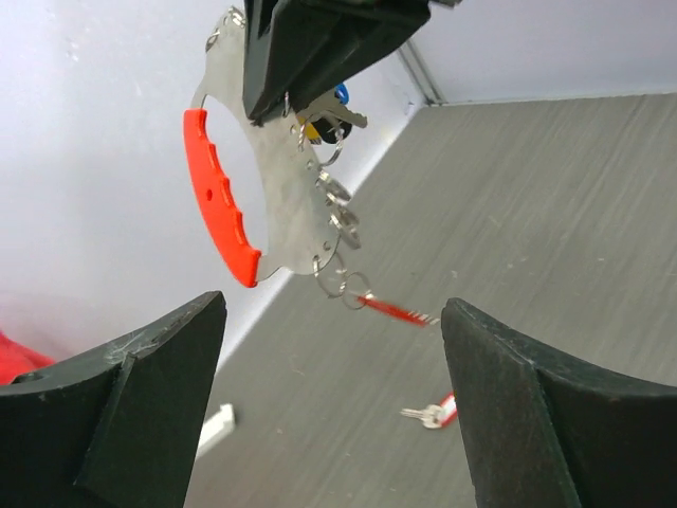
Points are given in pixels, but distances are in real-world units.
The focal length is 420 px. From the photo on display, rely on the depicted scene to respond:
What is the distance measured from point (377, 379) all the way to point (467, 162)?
1.225 ft

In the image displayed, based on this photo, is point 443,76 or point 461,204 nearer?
point 461,204

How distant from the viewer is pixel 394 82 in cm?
83.4

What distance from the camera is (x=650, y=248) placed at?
0.417 m

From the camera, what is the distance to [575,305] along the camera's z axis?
1.400 ft

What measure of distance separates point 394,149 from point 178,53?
0.414 meters

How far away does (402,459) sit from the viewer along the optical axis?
17.20 inches

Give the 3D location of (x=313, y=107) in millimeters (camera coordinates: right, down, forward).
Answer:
(-13, -78, 217)

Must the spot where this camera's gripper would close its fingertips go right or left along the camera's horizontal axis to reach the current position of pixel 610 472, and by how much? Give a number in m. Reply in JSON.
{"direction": "right", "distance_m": 0.043}

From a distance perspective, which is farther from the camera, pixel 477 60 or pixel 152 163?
pixel 477 60

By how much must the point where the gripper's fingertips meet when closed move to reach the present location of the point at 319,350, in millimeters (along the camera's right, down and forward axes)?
(-25, 122, 455)

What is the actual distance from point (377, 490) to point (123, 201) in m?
0.513

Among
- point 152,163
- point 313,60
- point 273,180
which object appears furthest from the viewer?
point 152,163

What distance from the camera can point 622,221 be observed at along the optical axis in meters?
0.451

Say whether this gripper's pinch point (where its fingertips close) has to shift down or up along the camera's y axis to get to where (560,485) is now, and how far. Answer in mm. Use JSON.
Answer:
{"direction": "down", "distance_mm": 24}

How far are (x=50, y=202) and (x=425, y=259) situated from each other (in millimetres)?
521

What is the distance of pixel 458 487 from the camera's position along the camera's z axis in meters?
0.390

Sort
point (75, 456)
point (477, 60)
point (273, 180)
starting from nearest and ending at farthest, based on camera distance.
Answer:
point (75, 456), point (273, 180), point (477, 60)

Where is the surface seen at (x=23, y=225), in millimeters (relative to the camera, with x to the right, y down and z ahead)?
(-418, -40, 543)

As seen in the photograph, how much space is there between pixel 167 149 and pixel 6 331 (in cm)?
33.4

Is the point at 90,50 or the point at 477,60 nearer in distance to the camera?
the point at 90,50

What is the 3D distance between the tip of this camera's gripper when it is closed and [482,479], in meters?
0.071

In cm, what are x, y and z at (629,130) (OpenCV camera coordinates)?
(36.7, -15.8, 51.6)

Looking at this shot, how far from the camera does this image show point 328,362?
0.581 meters

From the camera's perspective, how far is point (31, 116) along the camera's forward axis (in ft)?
1.716

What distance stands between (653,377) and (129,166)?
0.668 m

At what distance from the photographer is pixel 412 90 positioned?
2.826 ft
